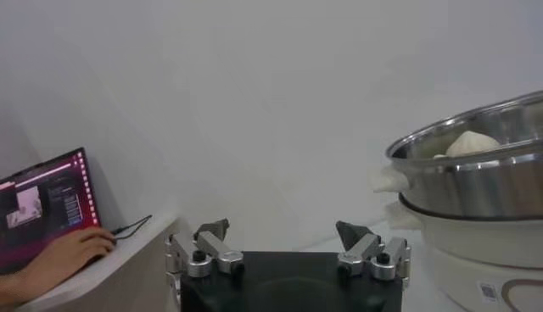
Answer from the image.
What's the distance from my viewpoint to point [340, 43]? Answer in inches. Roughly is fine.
26

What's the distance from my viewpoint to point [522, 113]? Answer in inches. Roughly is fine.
17

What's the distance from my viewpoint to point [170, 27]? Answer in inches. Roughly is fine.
27

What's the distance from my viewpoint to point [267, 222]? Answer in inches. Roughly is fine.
29

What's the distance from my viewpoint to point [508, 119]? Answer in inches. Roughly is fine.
18

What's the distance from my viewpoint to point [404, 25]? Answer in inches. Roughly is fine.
25

